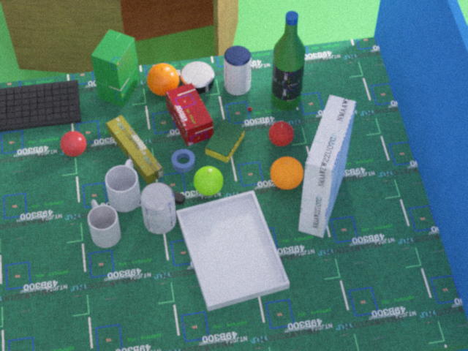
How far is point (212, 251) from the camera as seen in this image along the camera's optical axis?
2190mm

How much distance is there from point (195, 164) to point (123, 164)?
0.173 metres

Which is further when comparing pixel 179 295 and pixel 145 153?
pixel 145 153

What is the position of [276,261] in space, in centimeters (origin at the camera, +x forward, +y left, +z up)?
(216.8, -9.6, -19.2)

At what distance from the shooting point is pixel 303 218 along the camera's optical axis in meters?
2.172

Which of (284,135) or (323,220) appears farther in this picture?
(284,135)

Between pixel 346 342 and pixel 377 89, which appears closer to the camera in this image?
pixel 346 342

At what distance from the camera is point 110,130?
7.708 ft

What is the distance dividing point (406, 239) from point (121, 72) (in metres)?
0.779

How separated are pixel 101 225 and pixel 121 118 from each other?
0.288m

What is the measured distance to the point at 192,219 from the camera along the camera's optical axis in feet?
7.336

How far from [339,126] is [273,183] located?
0.283 m

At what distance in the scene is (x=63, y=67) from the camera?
345.0cm

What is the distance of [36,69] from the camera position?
3476mm

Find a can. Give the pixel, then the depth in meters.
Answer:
(198,76), 2.433 meters

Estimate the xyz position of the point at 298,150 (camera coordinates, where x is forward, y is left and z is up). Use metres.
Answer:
(2.349, -0.157, 0.061)

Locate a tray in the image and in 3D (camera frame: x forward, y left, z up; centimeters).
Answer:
(232,250), at (219.1, 0.4, -16.9)

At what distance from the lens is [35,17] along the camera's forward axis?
324.4cm

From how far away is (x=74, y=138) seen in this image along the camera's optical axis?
2.295m
